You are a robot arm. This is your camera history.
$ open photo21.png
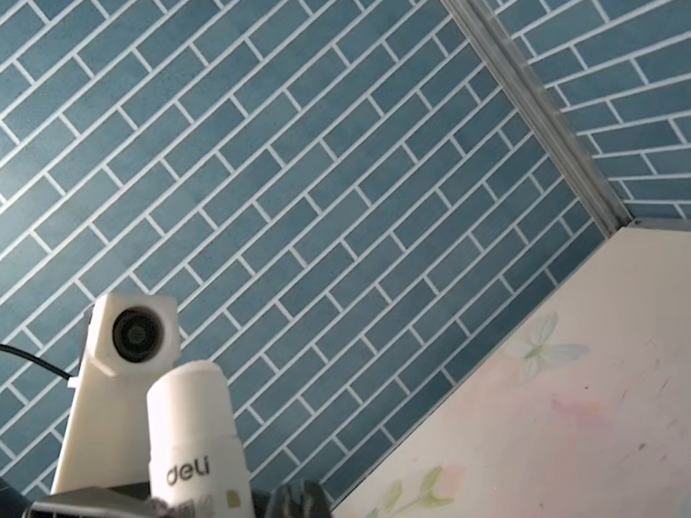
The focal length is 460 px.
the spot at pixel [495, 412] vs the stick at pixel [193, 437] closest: the stick at pixel [193, 437]
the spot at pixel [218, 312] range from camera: 26 in
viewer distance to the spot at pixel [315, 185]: 26 in
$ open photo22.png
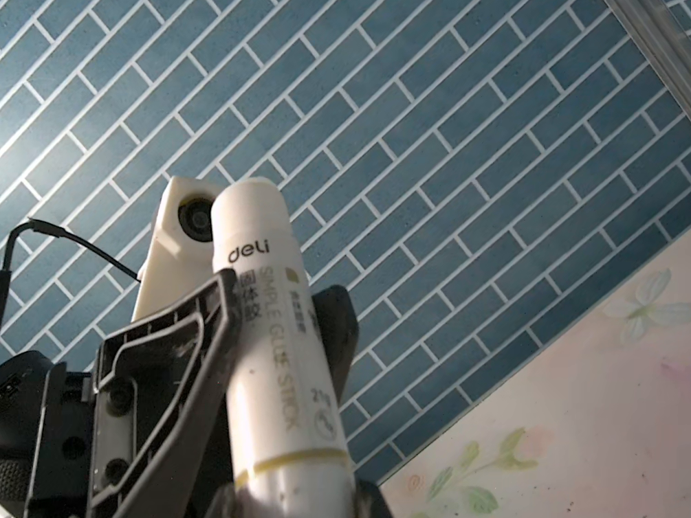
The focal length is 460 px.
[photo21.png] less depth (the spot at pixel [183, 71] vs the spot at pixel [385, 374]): the spot at pixel [183, 71]
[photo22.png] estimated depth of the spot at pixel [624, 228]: 27 in
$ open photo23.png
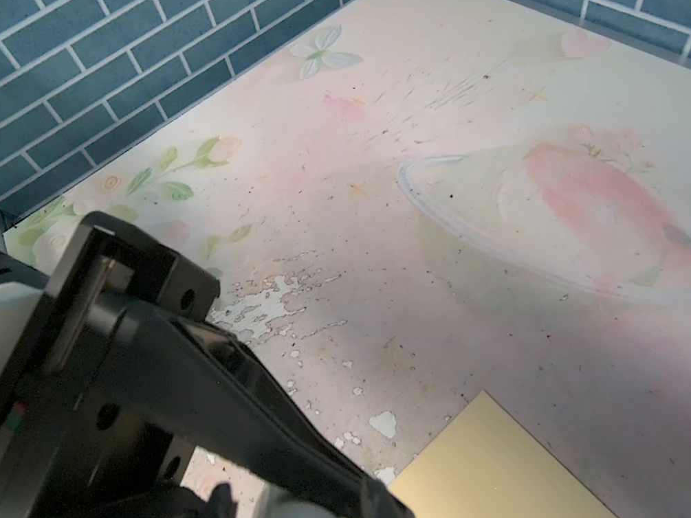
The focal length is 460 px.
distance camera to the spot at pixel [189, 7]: 24 in
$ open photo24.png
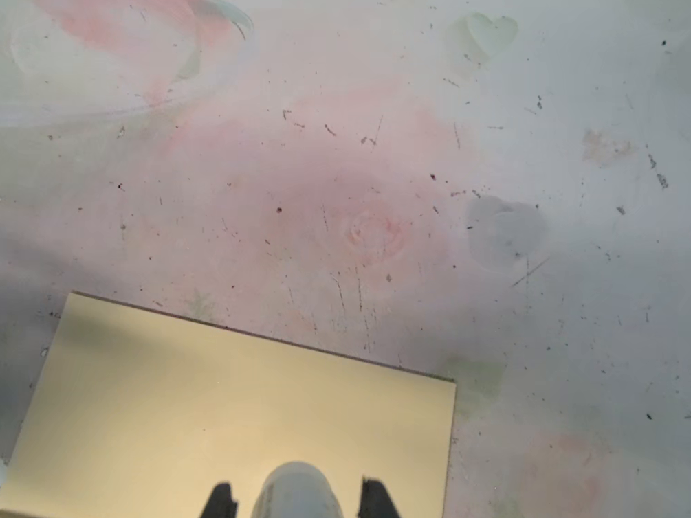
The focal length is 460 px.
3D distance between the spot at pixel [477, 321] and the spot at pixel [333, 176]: 4 in
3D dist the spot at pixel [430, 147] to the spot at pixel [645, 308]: 6 in
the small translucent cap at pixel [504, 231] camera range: 11 in
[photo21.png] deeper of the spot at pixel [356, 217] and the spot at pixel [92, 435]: the spot at pixel [356, 217]
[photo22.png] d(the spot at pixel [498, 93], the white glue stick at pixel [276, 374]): 25 in
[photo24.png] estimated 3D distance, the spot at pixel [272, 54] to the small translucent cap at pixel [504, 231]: 7 in
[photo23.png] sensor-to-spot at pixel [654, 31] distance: 22 in
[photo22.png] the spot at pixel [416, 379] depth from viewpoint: 27 in
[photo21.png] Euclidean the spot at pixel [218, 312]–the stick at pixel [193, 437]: 22 in
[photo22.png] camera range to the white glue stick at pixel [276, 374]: 4 in
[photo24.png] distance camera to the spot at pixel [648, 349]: 11 in
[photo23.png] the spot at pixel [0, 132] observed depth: 22 in
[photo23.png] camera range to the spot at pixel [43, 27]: 20 in
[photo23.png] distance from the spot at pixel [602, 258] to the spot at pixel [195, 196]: 17 in
